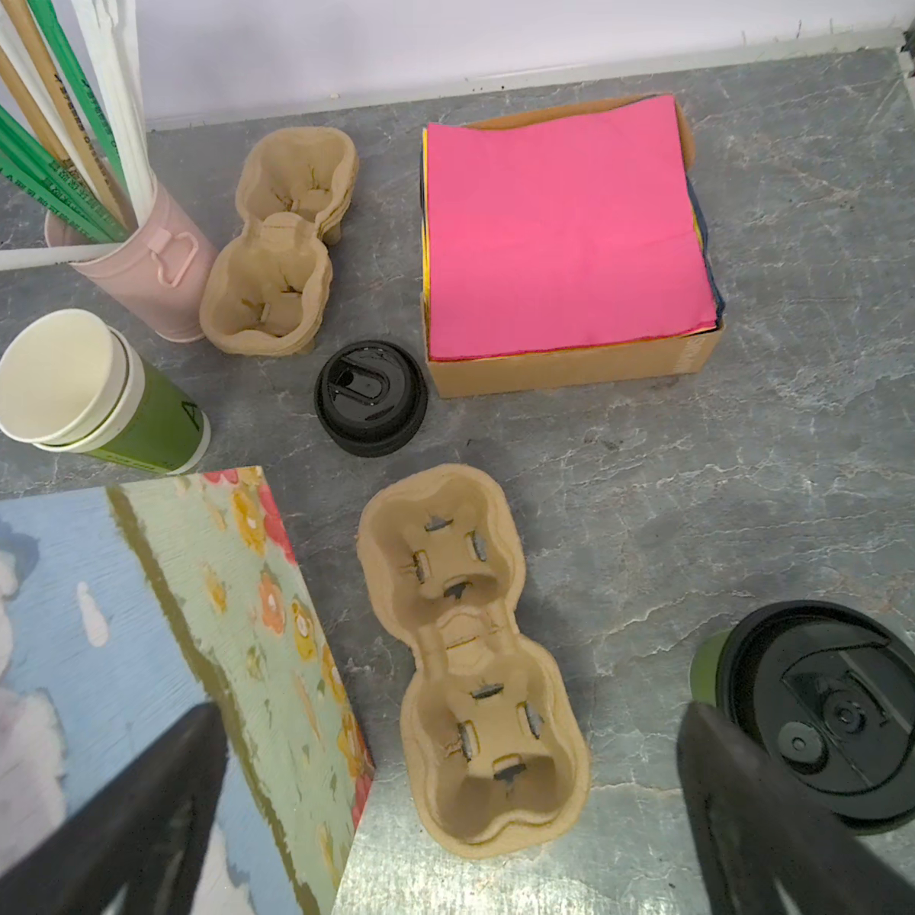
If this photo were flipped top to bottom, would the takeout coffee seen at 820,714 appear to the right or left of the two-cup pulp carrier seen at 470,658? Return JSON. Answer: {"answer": "right"}
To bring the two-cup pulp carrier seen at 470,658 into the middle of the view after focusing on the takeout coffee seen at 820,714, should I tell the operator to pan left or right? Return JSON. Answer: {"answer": "left"}
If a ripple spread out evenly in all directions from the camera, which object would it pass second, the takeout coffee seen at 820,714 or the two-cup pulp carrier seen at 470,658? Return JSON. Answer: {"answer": "the two-cup pulp carrier"}
